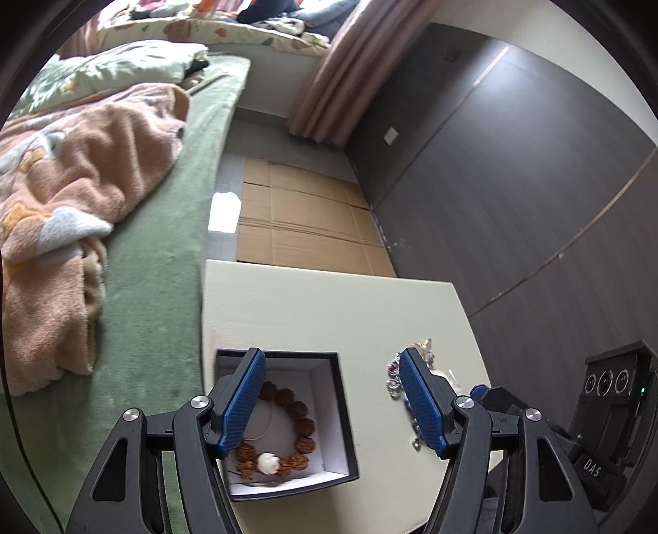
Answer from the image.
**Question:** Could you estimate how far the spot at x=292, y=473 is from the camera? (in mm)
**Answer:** ~180 mm.

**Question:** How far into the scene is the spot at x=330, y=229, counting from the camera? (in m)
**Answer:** ~1.108 m.

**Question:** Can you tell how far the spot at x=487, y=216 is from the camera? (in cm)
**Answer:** ~72.9 cm.

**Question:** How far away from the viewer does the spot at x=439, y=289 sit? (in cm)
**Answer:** ~44.4 cm.

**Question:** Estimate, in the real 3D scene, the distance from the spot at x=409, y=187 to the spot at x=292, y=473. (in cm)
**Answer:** ~116.9 cm.

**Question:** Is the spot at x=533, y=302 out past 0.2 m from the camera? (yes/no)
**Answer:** Yes.

